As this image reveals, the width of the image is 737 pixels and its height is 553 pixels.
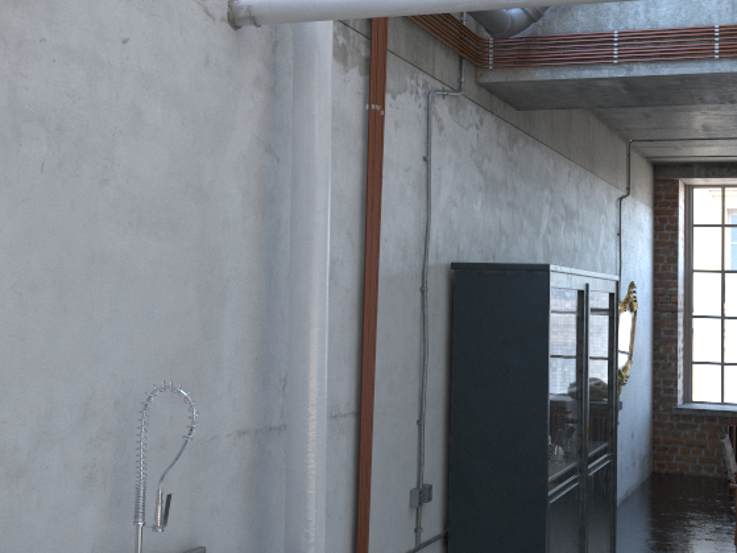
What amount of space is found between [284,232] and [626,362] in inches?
338

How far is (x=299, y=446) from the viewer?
4285 mm

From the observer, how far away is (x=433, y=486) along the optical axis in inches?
256

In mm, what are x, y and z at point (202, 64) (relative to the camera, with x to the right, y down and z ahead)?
(-573, -732, 3998)

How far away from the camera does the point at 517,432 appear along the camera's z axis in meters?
6.47

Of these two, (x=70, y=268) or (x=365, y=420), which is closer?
(x=70, y=268)

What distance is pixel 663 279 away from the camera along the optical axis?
48.8ft

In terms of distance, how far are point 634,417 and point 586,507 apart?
6220 mm

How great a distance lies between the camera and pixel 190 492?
400 centimetres

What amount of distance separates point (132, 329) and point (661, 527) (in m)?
8.64

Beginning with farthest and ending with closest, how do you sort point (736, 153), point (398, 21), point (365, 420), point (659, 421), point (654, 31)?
point (659, 421), point (736, 153), point (654, 31), point (398, 21), point (365, 420)

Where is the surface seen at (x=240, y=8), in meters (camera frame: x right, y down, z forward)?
(-0.46, -0.96, 4.16)

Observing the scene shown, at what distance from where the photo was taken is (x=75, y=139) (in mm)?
3331

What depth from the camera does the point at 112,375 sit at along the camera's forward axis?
355 centimetres

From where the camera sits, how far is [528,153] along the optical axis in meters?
8.48

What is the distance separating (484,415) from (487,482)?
14.4 inches

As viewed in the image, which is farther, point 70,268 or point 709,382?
point 709,382

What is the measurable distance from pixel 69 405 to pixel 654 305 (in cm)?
1241

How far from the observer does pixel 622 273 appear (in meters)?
12.6

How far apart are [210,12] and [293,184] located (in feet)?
2.32

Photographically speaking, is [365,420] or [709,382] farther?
[709,382]

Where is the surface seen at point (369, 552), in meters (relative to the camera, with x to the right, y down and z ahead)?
(0.01, 1.29, 5.61)

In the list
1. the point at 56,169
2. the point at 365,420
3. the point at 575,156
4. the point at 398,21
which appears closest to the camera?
the point at 56,169
